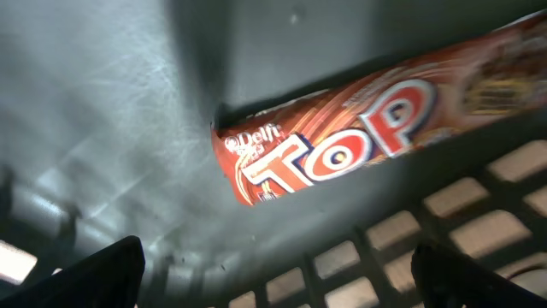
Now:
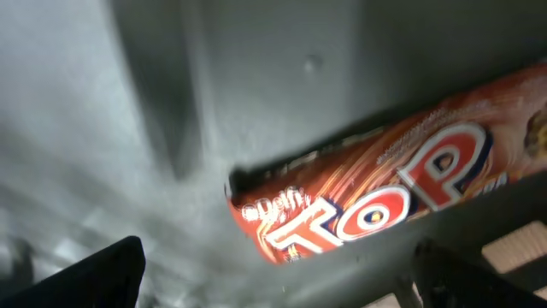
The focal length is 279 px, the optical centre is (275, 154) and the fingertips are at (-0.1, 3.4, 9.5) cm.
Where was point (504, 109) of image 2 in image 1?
[448, 72]
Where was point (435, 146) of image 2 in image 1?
[391, 97]
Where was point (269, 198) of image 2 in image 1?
[250, 133]
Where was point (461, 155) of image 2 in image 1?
[412, 107]
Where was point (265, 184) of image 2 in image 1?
[247, 121]
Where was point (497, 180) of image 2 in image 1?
[441, 133]
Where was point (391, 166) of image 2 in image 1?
[355, 111]
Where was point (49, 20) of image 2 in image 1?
out of view
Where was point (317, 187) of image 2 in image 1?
[292, 125]
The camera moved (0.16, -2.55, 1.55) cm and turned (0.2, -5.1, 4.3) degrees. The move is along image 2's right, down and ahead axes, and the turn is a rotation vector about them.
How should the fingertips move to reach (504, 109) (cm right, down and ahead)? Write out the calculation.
Same point in image 1: (448, 72)
Lens distortion: small
Corrected for the turn = (448, 72) rotated by (-0.2, 5.1, -4.3) degrees = (477, 54)
Shift in y = 54 − 109 = -55 px
Pixels from centre = 54 − 154 = -100 px
Depth = (focal length × move down − pixels from centre × move ahead) / shift = (279 × (-2.55) − (-100) × 1.55) / (-55) = (-711.45 − (-155)) / (-55) = -556.45 / (-55) = 10.1 cm
Right of the camera = (x − centre x) × depth / focal length = (504 − 275) × 10.1 / 279 = 8.3 cm
Down from the camera = (y − centre y) × depth / focal length = (109 − 154) × 10.1 / 279 = -1.6 cm
From the fingertips = (right, down, depth) − fingertips = (8.3, -1.6, 10.1) − (-0.1, 3.4, 9.5) = (8.4, -5.0, 0.6) cm
Is that point where the fingertips would close? no
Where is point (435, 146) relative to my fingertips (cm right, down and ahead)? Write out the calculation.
Same point in image 1: (391, 97)
Lens distortion: small
Corrected for the turn = (391, 97) rotated by (-0.2, 5.1, -4.3) degrees = (416, 86)
Shift in y = 86 − 146 = -60 px
Pixels from centre = 86 − 154 = -68 px
Depth = (focal length × move down − pixels from centre × move ahead) / shift = (279 × (-2.55) − (-68) × 1.55) / (-60) = (-711.45 − (-105.4)) / (-60) = -606.05 / (-60) = 10.1 cm
Right of the camera = (x − centre x) × depth / focal length = (435 − 275) × 10.1 / 279 = 5.8 cm
Down from the camera = (y − centre y) × depth / focal length = (146 − 154) × 10.1 / 279 = -0.3 cm
From the fingertips = (right, down, depth) − fingertips = (5.8, -0.3, 10.1) − (-0.1, 3.4, 9.5) = (5.9, -3.7, 0.6) cm
Is that point where the fingertips would close? no
